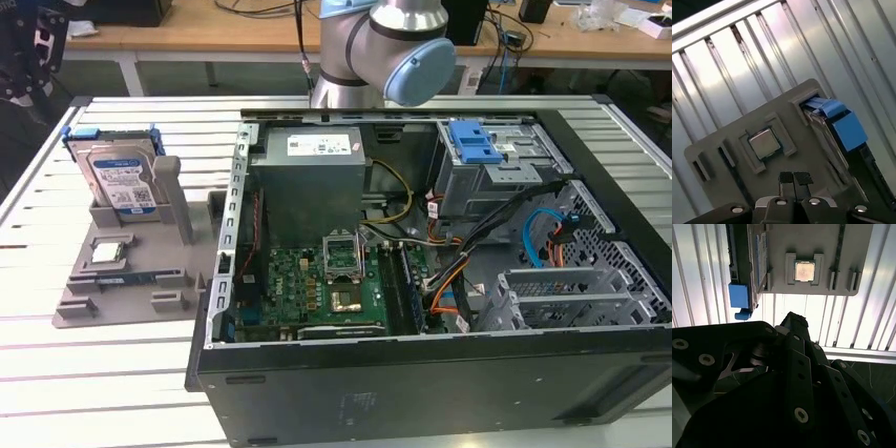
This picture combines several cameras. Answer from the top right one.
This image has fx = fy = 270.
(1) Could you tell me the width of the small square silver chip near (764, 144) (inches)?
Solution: 1.3 inches
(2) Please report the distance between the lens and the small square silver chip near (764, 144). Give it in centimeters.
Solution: Somewhere near 35.1 centimeters.
